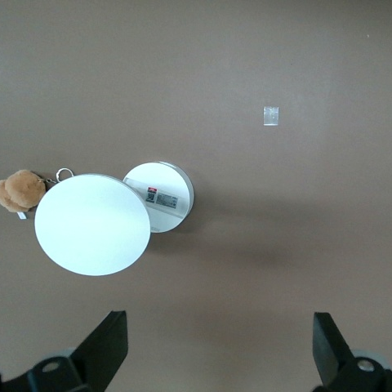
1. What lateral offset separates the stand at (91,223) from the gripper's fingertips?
Probably 0.151 metres to the left.
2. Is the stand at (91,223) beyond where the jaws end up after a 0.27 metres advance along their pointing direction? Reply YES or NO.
NO.
